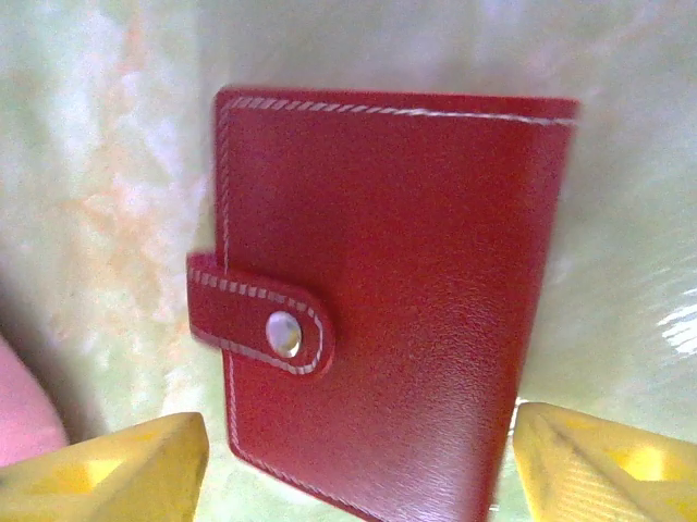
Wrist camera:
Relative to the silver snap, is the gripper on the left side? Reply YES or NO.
NO.
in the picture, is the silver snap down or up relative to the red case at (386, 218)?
Down.
